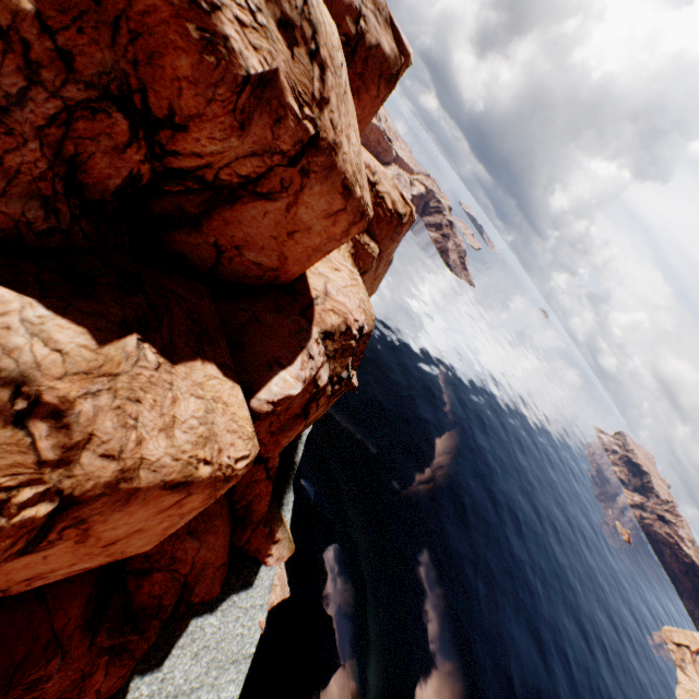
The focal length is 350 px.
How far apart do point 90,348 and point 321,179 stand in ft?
41.0

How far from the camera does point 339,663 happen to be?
2839cm

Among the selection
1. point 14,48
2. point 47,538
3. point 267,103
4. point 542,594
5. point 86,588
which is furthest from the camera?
point 542,594

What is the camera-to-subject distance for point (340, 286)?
26422mm

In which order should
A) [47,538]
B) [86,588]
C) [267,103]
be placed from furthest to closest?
[86,588] → [267,103] → [47,538]

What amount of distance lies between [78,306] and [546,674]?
68948 mm

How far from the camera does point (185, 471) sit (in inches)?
516

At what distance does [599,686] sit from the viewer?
5653 cm

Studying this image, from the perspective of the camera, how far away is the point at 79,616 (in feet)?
52.4

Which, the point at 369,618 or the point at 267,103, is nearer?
the point at 267,103

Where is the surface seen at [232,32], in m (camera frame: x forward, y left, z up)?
(10.56, 3.55, 9.59)

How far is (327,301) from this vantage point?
977 inches

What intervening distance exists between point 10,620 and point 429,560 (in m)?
39.3

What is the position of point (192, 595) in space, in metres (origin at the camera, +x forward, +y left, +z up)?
(21.14, 9.48, -14.90)

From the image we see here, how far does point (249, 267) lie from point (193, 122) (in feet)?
30.3

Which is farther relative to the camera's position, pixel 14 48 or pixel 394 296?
pixel 394 296

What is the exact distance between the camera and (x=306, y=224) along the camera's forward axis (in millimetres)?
19031

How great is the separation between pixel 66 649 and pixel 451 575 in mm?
41162

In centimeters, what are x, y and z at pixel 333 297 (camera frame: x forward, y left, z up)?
(2536, 115, 376)

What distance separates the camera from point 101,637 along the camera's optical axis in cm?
1598

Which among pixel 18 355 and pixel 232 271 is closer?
pixel 18 355

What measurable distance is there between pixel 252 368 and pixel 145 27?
1412cm

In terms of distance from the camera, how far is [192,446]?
13.5m
